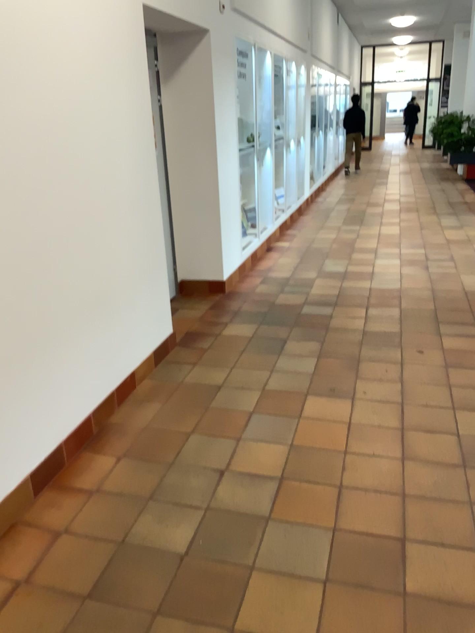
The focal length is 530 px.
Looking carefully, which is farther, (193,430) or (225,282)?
(225,282)

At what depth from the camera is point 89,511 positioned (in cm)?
213

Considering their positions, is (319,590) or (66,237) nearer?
(319,590)

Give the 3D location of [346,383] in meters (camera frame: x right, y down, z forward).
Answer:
(0.63, 0.42, 3.05)

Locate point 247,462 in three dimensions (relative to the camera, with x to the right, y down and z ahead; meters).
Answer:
(0.05, 0.69, 2.39)

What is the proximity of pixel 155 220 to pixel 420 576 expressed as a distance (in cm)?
248

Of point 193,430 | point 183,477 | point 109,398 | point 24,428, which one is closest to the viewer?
point 24,428

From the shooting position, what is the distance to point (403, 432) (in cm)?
255

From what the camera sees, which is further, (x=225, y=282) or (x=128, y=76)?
(x=225, y=282)

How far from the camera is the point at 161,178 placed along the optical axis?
3816mm

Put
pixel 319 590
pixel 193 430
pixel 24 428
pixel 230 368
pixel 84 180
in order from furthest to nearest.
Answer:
pixel 230 368
pixel 193 430
pixel 84 180
pixel 24 428
pixel 319 590

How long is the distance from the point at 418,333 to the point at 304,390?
3.67ft

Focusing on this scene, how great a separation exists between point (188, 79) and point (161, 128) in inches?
17.5

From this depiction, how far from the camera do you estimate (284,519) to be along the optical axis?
205cm

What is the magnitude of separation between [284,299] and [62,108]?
260cm

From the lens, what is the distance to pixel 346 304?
14.0 feet

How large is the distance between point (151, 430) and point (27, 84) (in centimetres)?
166

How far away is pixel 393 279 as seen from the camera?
480cm

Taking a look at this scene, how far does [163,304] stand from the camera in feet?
11.7

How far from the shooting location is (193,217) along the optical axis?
4590 millimetres

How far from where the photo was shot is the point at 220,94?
422 cm

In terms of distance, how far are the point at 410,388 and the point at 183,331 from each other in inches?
66.0

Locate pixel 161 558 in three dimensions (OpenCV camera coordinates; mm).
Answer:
(-269, 887, 1882)
